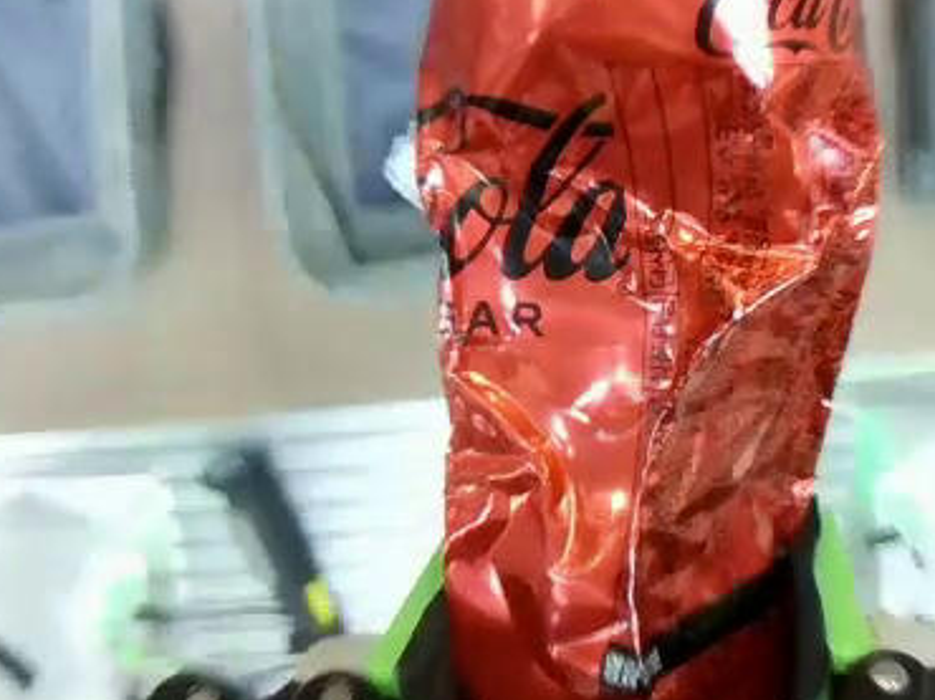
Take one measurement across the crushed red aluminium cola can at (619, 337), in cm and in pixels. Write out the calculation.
True span ≈ 5.1 cm
Edges: (440, 337), (847, 337)
Apparent span = 847 − 440 = 407 px
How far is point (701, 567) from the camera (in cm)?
11.1
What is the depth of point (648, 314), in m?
0.100
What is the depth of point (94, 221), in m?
0.465
